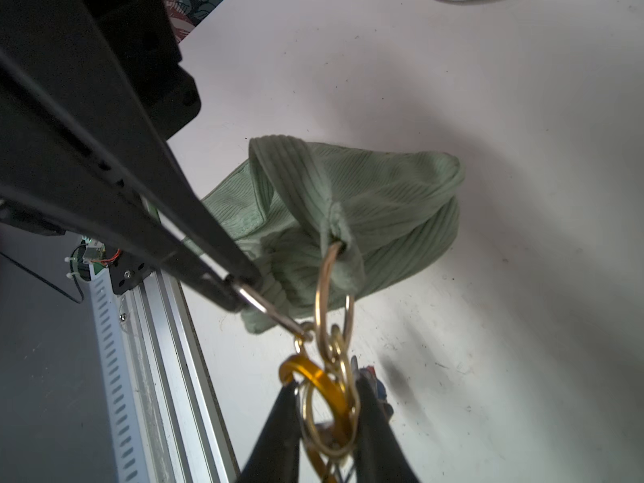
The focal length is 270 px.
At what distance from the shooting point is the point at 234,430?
0.871 ft

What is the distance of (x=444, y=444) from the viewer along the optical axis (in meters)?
0.203

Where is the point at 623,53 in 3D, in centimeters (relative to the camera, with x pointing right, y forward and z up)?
(25.6, 22.4, 14.9)

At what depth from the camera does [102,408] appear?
12.86 inches

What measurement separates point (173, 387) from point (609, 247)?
41.6 centimetres

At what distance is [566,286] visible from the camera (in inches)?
7.86

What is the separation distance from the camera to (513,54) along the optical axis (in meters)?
0.256

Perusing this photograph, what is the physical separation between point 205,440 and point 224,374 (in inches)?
2.33

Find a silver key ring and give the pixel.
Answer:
[265, 309]

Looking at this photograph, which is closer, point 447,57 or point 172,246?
point 172,246

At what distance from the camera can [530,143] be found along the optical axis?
0.232 meters

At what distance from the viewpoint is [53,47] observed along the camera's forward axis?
0.171 ft

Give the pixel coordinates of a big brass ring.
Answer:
(325, 289)

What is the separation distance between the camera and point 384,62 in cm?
30.5

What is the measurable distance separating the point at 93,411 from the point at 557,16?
0.635m

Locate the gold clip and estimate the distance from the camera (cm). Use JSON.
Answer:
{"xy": [314, 379], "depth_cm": 8.0}

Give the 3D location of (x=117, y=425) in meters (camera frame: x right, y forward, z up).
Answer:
(-0.232, 0.313, -0.195)

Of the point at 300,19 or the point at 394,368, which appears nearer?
the point at 394,368

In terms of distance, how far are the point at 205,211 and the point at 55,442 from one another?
460mm

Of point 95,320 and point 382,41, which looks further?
point 95,320
